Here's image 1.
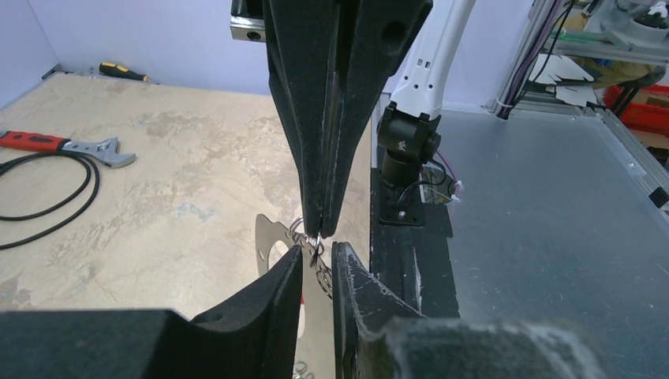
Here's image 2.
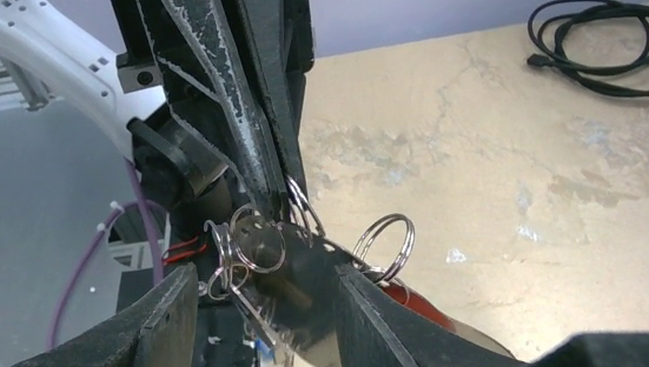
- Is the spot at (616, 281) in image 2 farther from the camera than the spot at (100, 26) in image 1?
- No.
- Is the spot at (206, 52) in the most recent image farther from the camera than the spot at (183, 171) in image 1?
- No.
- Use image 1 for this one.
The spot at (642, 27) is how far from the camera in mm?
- 1071 mm.
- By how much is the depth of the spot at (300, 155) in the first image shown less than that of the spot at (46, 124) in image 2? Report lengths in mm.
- 525 mm.
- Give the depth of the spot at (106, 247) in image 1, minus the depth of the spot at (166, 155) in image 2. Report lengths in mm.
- 60 mm.
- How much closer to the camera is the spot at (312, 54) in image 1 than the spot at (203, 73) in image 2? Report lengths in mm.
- 71 mm.
